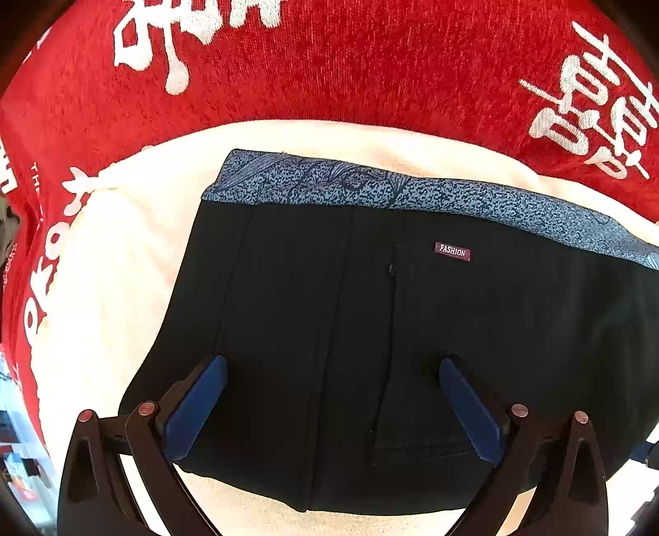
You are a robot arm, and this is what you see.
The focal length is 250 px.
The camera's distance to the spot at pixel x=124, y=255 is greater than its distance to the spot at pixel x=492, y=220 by 0.03 meters.
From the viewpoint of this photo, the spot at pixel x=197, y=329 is 0.12 meters away.
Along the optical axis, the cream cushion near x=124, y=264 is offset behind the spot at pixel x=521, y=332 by 0.05 meters.
